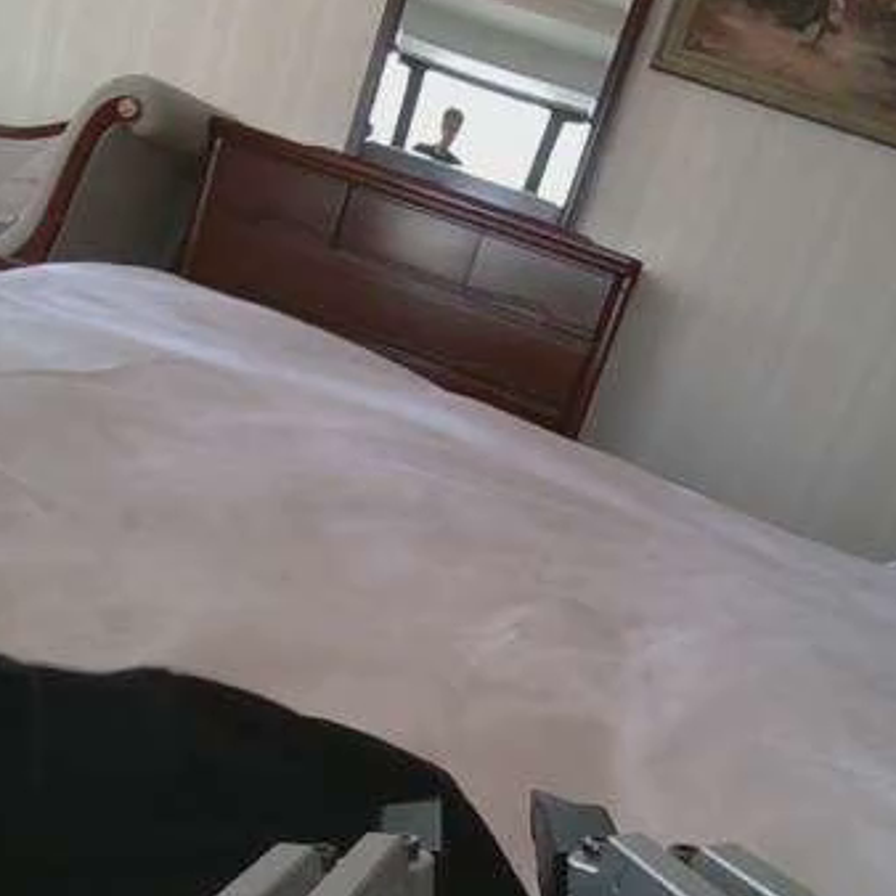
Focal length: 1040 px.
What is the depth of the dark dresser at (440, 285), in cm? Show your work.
True span ≈ 112.6 cm
Opposite edges: (202, 196), (609, 349)
Apparent span = sqrt((609 - 202)^2 + (349 - 196)^2) = 435 px
Depth = focal length * true span / apparent span = 1040 * 112.6 / 435 = 269.2 cm
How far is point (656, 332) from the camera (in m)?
3.014
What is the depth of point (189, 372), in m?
0.771
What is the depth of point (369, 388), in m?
0.963
